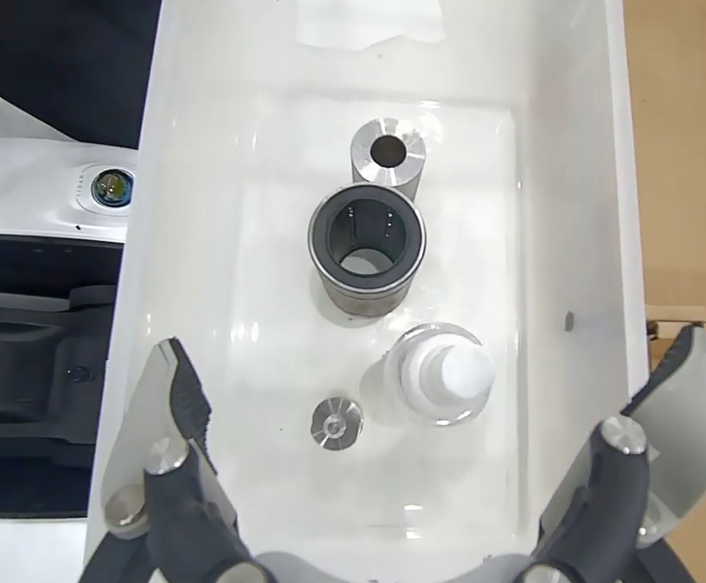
Operator: Estimate the distance from the camera to the cylinder at 388,158. (in inches) Format: JSON
Robot: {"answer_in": 8.4}
Operator: When you look at this photo, can you tell me which of the two, the bin at 607,130 or the sleeve at 365,253, is positioned farther away from the camera that took it? Format: JSON
Robot: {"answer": "sleeve"}
Operator: If I'm looking through this camera, how far away is the cap at 439,381? (in inches) Format: JSON
Robot: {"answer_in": 4.1}
Operator: When you look at this photo, can you tell me which of the two, the spot at pixel 622,135 or the spot at pixel 21,508, is positioned farther away from the camera that took it? Format: JSON
Robot: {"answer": "spot at pixel 21,508"}
Operator: What's the z-distance of the spot at pixel 544,236 from the camera? (in inches) Format: JSON
Robot: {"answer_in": 9.1}
Operator: What is the distance between the camera and the spot at pixel 326,204? (in inches) Format: JSON
Robot: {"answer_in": 7.4}
